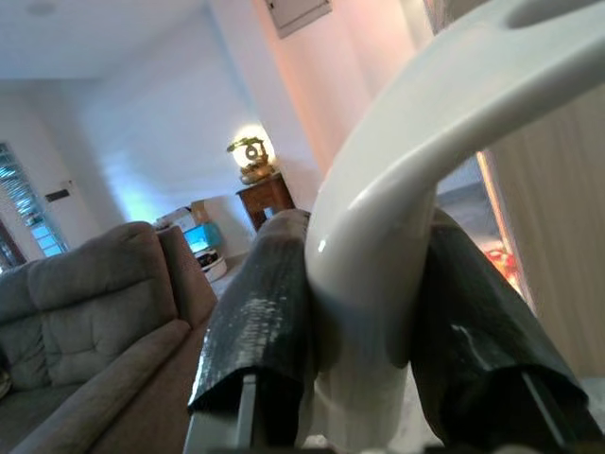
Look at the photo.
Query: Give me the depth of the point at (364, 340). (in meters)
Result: 0.07 meters
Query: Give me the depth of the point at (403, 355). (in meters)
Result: 0.07 meters
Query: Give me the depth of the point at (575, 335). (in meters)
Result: 1.03 meters
